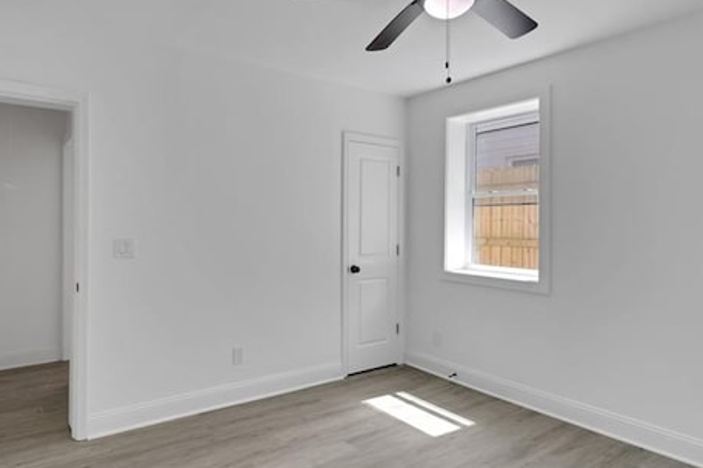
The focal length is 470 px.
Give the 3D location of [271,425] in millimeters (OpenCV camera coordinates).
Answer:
(-539, 1266, 3130)

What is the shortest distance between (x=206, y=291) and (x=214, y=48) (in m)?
1.69

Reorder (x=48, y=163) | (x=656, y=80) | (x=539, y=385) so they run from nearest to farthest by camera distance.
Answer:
(x=656, y=80)
(x=539, y=385)
(x=48, y=163)

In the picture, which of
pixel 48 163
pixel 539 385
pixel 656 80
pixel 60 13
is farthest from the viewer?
pixel 48 163

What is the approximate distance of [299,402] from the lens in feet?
11.6

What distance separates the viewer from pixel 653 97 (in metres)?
3.01

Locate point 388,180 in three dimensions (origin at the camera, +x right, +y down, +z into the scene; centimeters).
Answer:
(32, -49, 443)

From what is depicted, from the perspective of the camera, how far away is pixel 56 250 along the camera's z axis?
14.1 feet

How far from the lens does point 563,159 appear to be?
343 cm

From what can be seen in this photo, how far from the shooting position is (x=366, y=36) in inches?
119

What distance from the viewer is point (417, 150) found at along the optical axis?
14.6ft

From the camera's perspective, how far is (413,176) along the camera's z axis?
4524 millimetres

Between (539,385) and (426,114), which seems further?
(426,114)

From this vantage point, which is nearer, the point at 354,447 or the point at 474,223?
the point at 354,447

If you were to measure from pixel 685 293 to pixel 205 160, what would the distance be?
305cm

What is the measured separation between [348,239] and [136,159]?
1.89m

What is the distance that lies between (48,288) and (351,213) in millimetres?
2979

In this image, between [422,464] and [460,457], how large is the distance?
0.80 feet

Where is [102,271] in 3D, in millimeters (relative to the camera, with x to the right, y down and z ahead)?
(-1561, 236, 2819)

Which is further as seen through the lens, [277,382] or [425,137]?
[425,137]

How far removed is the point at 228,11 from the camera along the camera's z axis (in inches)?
102

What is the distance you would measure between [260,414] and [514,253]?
7.69 feet

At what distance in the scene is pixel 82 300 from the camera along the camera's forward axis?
109 inches
